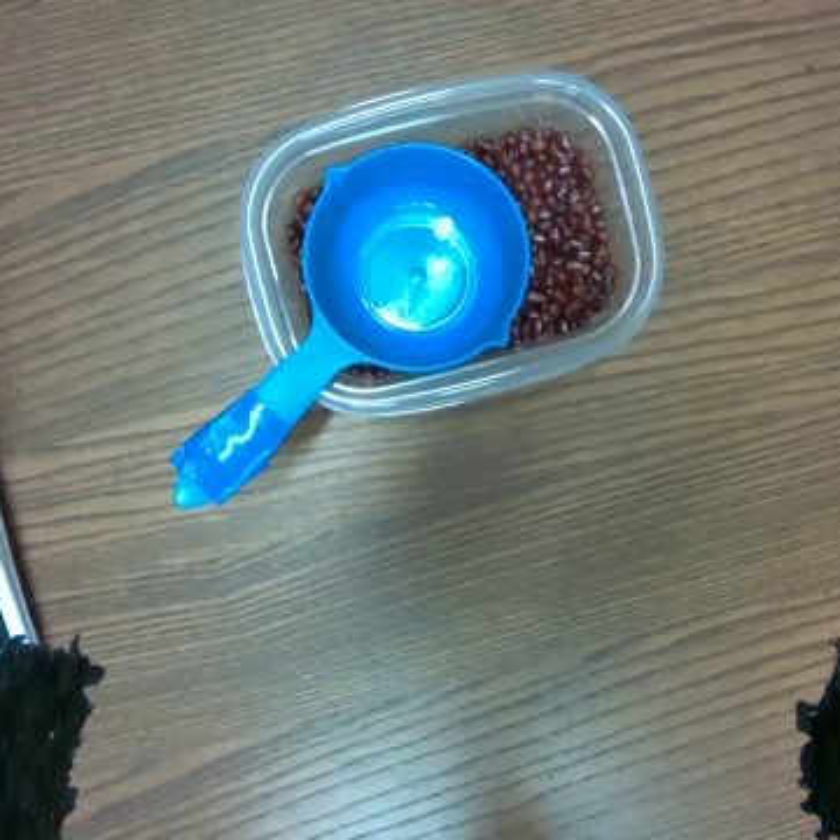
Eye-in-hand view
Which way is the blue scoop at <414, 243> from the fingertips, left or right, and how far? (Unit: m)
Left by 0.020 m.

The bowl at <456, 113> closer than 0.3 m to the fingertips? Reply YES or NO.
YES.

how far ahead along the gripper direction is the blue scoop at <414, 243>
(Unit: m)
~0.247 m.

